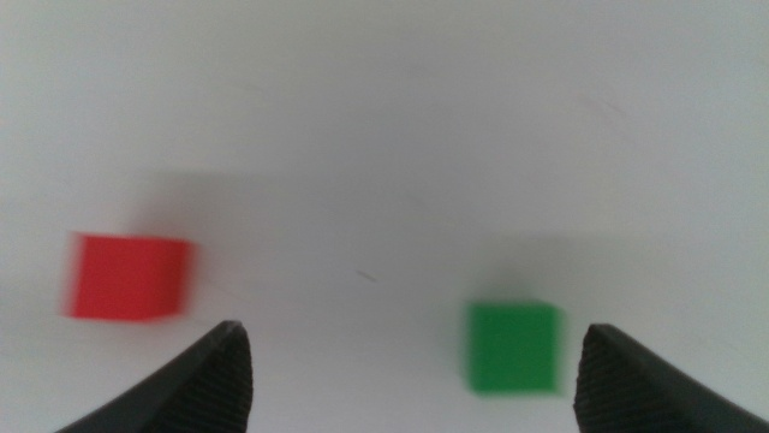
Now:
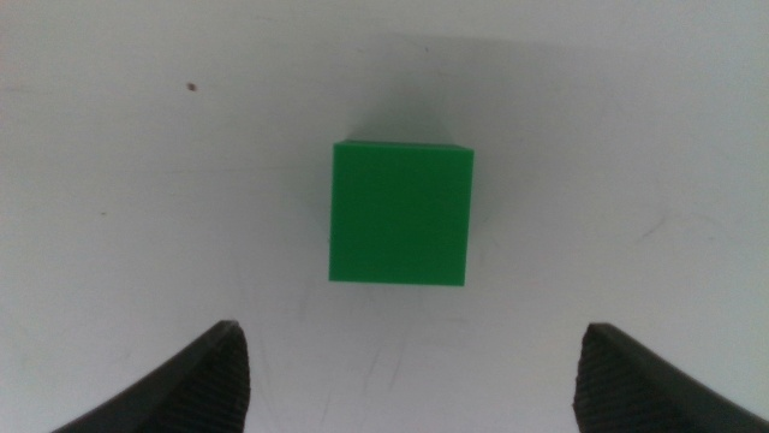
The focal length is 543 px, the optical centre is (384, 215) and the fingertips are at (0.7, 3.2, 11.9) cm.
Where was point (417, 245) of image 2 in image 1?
[522, 365]
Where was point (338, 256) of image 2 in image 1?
[476, 375]
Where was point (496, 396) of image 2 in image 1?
out of view
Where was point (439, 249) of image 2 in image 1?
[535, 366]
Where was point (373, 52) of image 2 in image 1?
[484, 247]
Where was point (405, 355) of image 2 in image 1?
out of view
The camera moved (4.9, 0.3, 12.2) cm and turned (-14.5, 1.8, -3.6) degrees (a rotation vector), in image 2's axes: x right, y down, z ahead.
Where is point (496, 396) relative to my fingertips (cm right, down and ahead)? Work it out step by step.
Match in image 1: out of view, so can't triangulate
Estimated depth ≈ 25.9 cm
Right of the camera = (x − centre x) × depth ÷ focal length = (496 − 384) × 25.9 ÷ 543 = 5.3 cm
Down from the camera = (y − centre y) × depth ÷ focal length = (396 − 215) × 25.9 ÷ 543 = 8.6 cm
Offset = (right, down, depth) − fingertips = (5.3, 8.6, 25.9) − (0.7, 3.2, 11.9) = (4.6, 5.4, 14.0) cm
Would the fingertips close on that exact spot? no
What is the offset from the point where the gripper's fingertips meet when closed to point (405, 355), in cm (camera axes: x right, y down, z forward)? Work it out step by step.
Match in image 1: out of view, so can't triangulate
Estimated depth ≈ 25.5 cm
Right of the camera = (x − centre x) × depth ÷ focal length = (405 − 384) × 25.5 ÷ 543 = 1.0 cm
Down from the camera = (y − centre y) × depth ÷ focal length = (355 − 215) × 25.5 ÷ 543 = 6.6 cm
Offset = (right, down, depth) − fingertips = (1.0, 6.6, 25.5) − (0.7, 3.2, 11.9) = (0.3, 3.4, 13.6) cm
Would the fingertips close on that exact spot? no
